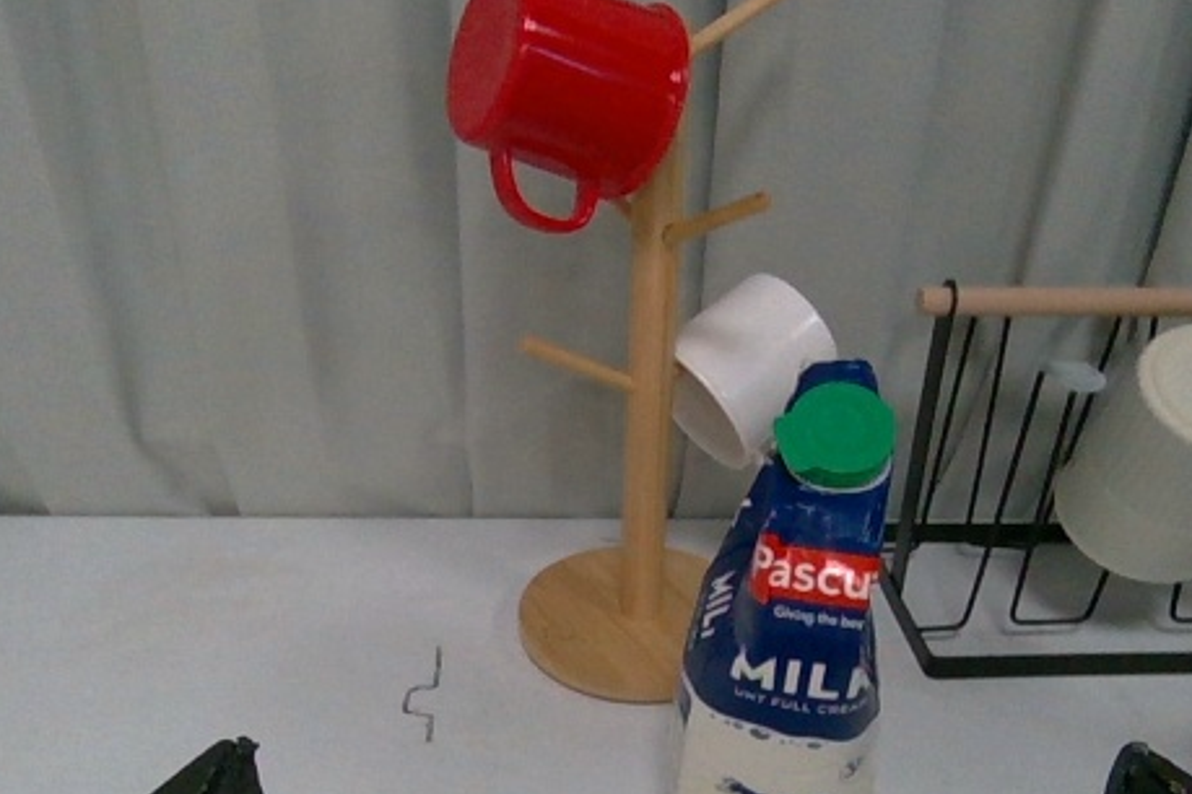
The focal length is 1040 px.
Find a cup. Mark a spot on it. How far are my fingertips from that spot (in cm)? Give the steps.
Where the fingertips would meet: at (660, 750), depth ≈ 10.2 cm
Cup: at (564, 73), depth ≈ 36.0 cm
Ahead = object depth - fingertip depth = 36.0 - 10.2 = 25.8 cm
Right of the fingertips ≈ -1.0 cm
Down from the fingertips ≈ -18.1 cm
Distance = √(ahead² + right² + down²) = √(25.8² + (-1.0)² + (-18.1)²) = 31.5 cm
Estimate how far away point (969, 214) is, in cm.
53.4
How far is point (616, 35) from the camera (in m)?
0.363
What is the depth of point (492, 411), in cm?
57.9
